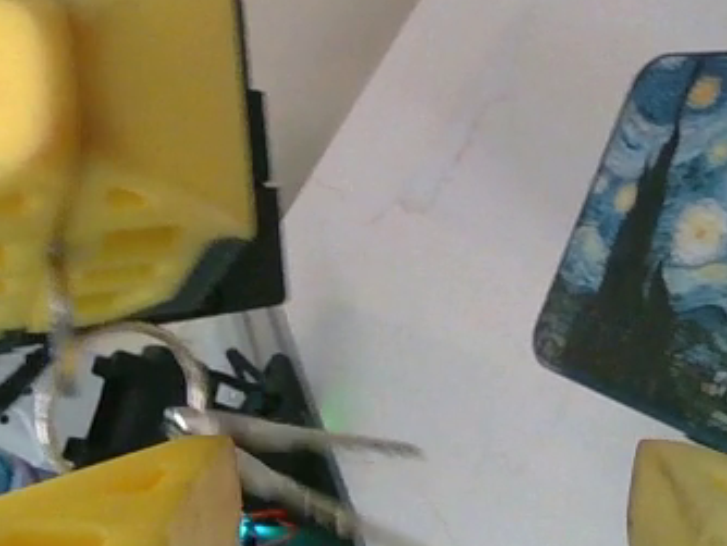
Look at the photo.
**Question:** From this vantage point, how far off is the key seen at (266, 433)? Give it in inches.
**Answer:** 22.2 inches or so.

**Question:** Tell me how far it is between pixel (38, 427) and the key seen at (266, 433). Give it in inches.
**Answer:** I get 5.6 inches.

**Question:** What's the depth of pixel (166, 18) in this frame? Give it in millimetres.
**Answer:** Close to 90 millimetres.

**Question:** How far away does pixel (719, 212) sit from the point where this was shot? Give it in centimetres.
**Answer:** It's roughly 26.9 centimetres from the lens.

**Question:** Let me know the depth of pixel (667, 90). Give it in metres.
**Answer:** Depth: 0.307 metres.

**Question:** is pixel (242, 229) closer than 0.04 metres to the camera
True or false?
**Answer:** false

